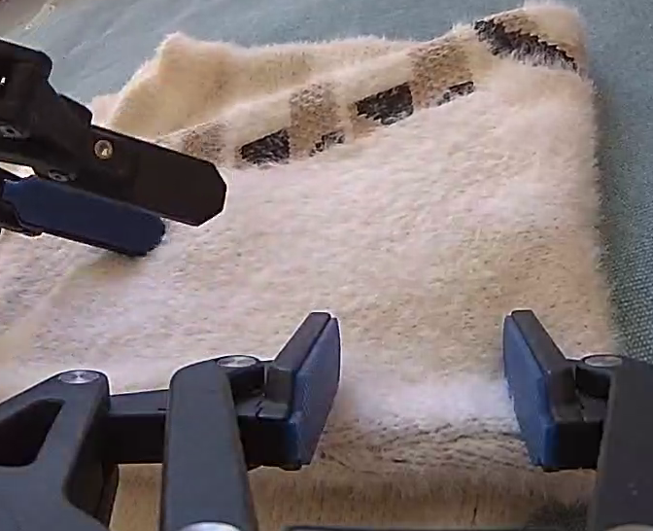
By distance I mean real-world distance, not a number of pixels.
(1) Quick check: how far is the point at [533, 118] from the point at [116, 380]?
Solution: Around 14.1 cm, point to point.
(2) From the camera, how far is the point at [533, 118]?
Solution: About 20.6 cm from the camera.
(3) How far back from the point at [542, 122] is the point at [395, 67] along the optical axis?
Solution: 5.1 cm.
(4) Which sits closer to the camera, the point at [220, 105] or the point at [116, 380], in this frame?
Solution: Should be the point at [116, 380].
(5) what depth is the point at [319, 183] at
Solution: The camera is 23.4 cm from the point at [319, 183].
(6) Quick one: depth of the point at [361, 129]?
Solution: About 24.5 cm.
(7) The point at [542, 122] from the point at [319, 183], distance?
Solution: 7.4 cm
